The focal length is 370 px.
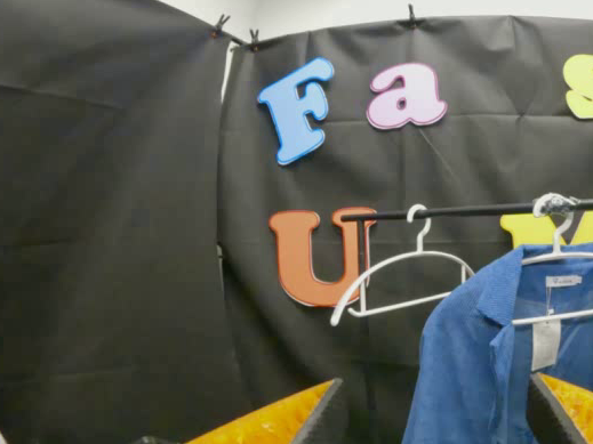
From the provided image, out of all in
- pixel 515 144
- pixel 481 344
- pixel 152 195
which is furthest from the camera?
pixel 152 195

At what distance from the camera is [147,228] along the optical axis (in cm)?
86.7

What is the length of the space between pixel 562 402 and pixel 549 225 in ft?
2.409

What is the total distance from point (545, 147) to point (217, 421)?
3.937 feet

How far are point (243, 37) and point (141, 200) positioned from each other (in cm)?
71.1

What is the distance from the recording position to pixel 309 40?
1.011m

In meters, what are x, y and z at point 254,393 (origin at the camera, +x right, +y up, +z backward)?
(-0.175, -0.576, -1.015)

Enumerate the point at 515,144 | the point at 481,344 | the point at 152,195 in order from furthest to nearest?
1. the point at 152,195
2. the point at 515,144
3. the point at 481,344

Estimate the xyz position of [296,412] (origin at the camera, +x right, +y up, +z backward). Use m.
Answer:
(-0.007, -0.081, -0.124)

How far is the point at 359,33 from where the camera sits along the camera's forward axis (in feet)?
3.141

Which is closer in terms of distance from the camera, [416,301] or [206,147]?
[416,301]

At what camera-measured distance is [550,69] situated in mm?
721

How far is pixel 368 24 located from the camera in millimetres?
950

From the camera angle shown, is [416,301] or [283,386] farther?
[283,386]

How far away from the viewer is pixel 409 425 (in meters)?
0.416

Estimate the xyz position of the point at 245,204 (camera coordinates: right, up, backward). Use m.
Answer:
(-0.148, 0.053, -1.029)

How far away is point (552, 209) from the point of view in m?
0.366

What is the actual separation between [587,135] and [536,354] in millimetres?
672

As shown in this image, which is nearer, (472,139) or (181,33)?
(472,139)

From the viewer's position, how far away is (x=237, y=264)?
1027mm

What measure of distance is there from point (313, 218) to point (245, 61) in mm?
638

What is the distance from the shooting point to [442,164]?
32.53 inches

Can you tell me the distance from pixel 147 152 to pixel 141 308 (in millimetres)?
421
